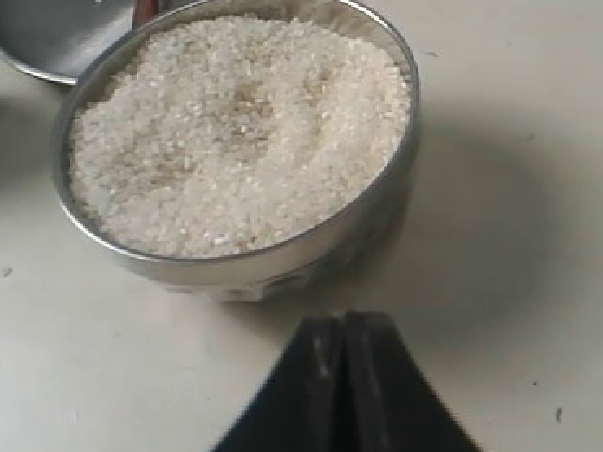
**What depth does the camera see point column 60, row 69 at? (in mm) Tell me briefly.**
415 mm or so.

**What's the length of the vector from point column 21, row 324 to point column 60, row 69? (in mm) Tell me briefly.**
About 142 mm apart.

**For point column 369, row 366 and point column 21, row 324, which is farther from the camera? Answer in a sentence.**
I'd go with point column 21, row 324.

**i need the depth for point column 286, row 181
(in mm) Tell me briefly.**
277 mm, roughly.

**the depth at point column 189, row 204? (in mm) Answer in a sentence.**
The depth is 285 mm.

